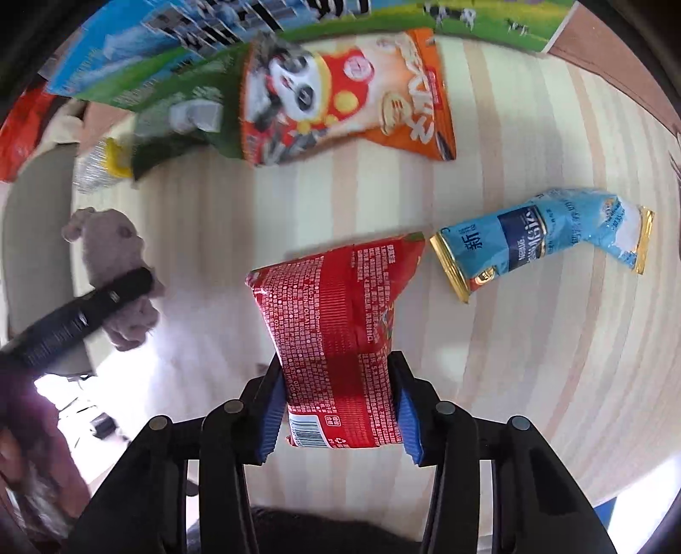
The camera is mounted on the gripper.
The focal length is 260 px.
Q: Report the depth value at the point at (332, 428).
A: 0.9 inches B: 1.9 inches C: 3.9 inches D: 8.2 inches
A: C
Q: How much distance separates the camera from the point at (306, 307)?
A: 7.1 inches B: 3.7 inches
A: B
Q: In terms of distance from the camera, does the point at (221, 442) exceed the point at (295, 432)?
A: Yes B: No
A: B
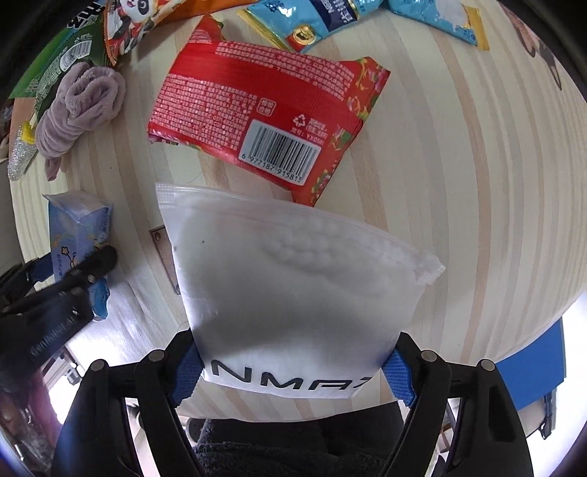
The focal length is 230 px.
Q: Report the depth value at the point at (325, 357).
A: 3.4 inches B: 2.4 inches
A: A
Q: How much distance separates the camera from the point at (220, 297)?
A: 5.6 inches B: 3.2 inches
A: B
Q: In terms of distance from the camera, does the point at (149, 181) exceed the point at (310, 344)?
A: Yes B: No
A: A
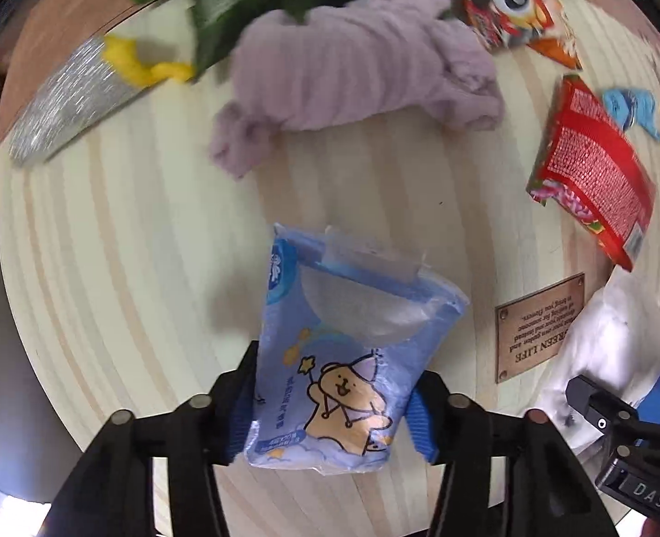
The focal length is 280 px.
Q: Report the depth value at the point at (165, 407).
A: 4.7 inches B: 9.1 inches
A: A
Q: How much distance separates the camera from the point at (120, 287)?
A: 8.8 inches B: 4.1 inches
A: B
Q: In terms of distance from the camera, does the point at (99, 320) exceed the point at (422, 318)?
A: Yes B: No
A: A
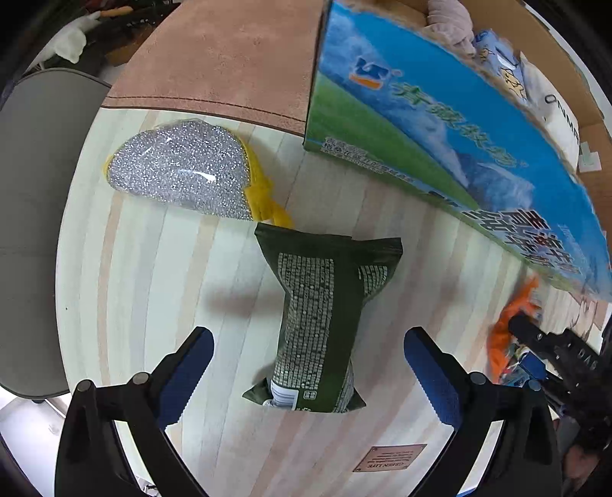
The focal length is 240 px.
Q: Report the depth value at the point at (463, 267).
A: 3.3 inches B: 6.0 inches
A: B
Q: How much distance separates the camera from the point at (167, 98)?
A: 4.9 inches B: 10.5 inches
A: A
